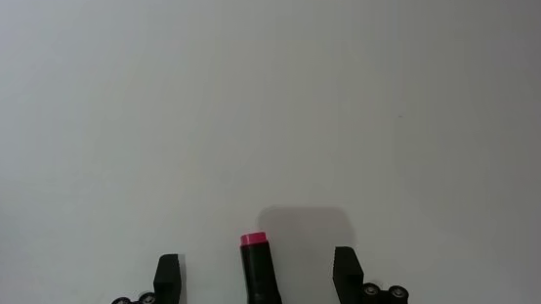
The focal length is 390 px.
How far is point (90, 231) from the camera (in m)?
0.19
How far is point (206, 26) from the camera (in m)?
0.25
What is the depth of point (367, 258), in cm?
20.7
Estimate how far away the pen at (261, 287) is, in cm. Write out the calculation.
Real span: about 1.5 cm
Endpoints: (246, 290), (277, 286)
Span in pixels = sqrt((277 - 246)^2 + (290 - 286)^2) = 31 px
Distance = focal length * real span / span in pixels = 390 * 1.5 / 31 = 18.9 cm
